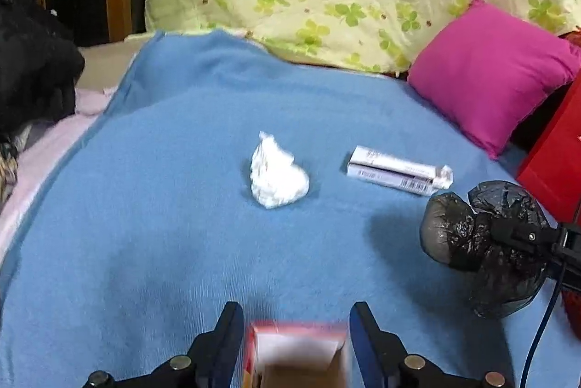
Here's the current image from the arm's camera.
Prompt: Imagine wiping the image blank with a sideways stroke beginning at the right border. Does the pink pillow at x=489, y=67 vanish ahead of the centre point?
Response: yes

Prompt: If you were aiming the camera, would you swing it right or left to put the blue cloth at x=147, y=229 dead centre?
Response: left

